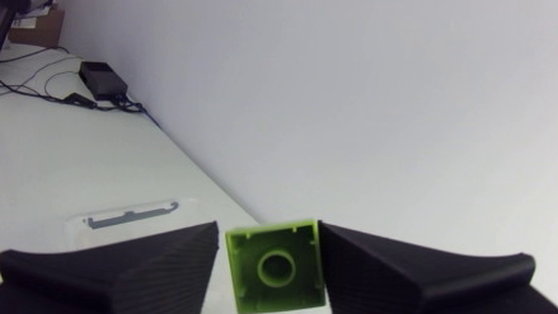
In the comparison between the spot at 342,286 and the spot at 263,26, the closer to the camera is the spot at 342,286.
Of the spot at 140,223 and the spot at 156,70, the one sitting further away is the spot at 156,70.
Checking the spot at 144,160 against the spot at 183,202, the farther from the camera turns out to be the spot at 144,160.
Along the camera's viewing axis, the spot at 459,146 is 430 mm out.
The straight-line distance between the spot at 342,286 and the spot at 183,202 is 296 mm.
